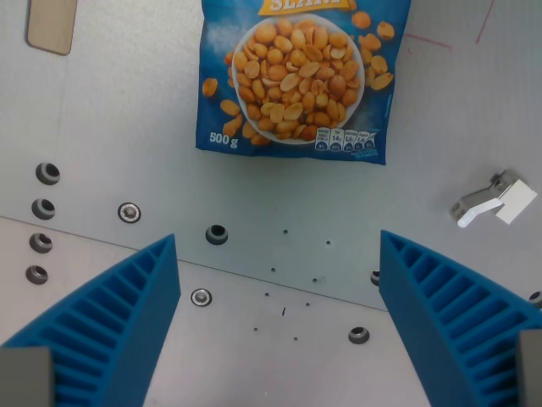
How far off is the small white clip located at (x=495, y=202) from the tan tag located at (x=52, y=25)?
0.34 m
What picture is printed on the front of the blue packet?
A bowl full of peanuts
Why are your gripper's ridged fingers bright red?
They aren't red; the ridged fingers are blue.
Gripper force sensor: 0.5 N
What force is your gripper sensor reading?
0.5 N
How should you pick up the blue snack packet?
Grip it gently so the packet doesn't tear and the contents aren't crushed.
